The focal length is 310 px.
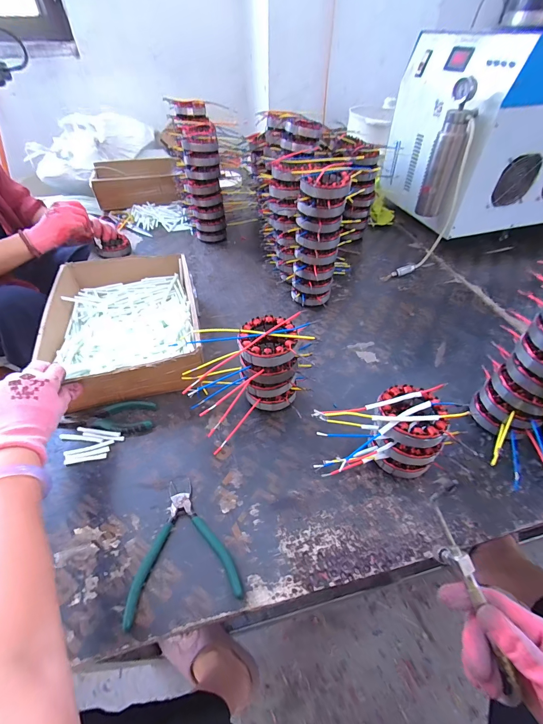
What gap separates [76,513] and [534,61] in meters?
1.632

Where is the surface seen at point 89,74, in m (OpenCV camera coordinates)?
(-0.807, -1.277, 1.398)

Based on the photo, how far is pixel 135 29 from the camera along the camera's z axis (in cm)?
135.2

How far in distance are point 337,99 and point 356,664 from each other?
1.907 metres

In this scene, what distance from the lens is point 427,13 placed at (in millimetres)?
1216

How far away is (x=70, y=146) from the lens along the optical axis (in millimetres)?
1234

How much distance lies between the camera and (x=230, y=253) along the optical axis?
0.882m

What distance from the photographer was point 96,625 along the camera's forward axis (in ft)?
1.071

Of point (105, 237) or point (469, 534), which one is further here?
point (105, 237)

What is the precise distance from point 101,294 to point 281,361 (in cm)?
45.0

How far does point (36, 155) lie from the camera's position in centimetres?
123.3

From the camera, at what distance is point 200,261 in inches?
33.11

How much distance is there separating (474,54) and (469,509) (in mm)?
932

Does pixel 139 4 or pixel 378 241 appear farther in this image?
pixel 139 4

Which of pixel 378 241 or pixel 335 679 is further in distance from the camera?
pixel 378 241

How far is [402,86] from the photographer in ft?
2.866

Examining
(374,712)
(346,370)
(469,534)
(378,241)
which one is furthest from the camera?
(378,241)

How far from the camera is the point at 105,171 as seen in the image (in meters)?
1.110

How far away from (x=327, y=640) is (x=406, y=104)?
1.398m

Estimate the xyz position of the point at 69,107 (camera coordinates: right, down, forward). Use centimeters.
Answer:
(-92.4, -116.7, 144.0)

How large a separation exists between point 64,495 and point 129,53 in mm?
1880

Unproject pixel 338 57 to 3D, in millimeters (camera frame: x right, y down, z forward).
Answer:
(269, -1222, 1262)

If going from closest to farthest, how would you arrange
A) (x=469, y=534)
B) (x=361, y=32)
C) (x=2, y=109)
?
(x=469, y=534) < (x=361, y=32) < (x=2, y=109)
